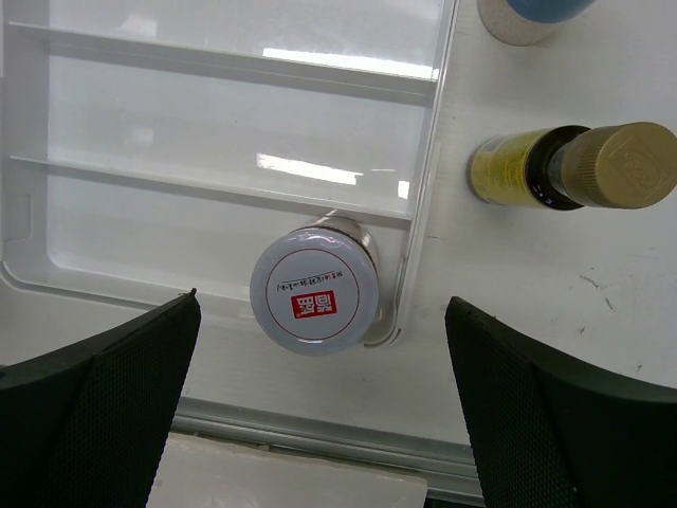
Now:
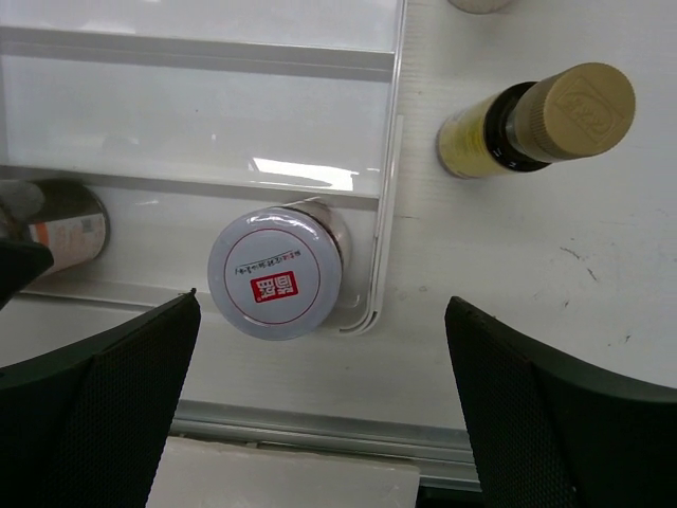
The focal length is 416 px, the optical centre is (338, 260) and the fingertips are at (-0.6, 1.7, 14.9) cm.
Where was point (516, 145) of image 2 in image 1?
[558, 186]
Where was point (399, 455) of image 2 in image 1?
[407, 466]
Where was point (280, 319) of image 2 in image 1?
[317, 335]
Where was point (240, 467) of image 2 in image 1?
[251, 469]
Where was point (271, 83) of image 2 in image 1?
[309, 99]
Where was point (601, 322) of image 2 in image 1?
[614, 350]
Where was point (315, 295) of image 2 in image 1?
[353, 315]
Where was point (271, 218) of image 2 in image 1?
[315, 238]
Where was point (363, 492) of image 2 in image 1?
[370, 500]
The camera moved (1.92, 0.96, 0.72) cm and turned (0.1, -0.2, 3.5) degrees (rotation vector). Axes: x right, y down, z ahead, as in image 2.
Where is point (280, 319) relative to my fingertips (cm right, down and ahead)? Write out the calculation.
In image 1: (317, 335)
Lens distortion: small
Corrected for the turn = (317, 335) rotated by (-0.1, 0.2, -3.5) degrees = (323, 337)
Disparity in x = 323 - 280 = 43 px
Pixels from centre = 323 - 338 = -15 px
Depth = (focal length · move right - pixels from centre · move ahead) / disparity = (416 · 1.92 - (-15) · 0.72) / 43 = (798.72 - (-10.8)) / 43 = 809.52 / 43 = 18.8 cm
Right of the camera = (x - centre x) · depth / focal length = (280 - 338) · 18.8 / 416 = -2.6 cm
Down from the camera = (y - centre y) · depth / focal length = (319 - 260) · 18.8 / 416 = 2.7 cm
From the fingertips = (right, down, depth) - fingertips = (-2.6, 2.7, 18.8) - (-0.6, 1.7, 14.9) = (-2.0, 1.0, 3.9) cm
Between the fingers? no
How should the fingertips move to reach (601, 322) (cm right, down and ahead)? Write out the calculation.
In image 1: (614, 350)
Lens distortion: small
Corrected for the turn = (614, 350) rotated by (-0.1, 0.2, -3.5) degrees = (621, 334)
Disparity in x = 621 - 601 = 20 px
Pixels from centre = 621 - 338 = 283 px
Depth = (focal length · move right - pixels from centre · move ahead) / disparity = (416 · 1.92 - 283 · 0.72) / 20 = (798.72 - 203.76) / 20 = 594.96 / 20 = 29.7 cm
Right of the camera ≈ 19.0 cm
Down from the camera ≈ 4.5 cm
From the fingertips = (right, down, depth) - fingertips = (19.0, 4.5, 29.7) - (-0.6, 1.7, 14.9) = (19.6, 2.8, 14.8) cm
Between the fingers? no
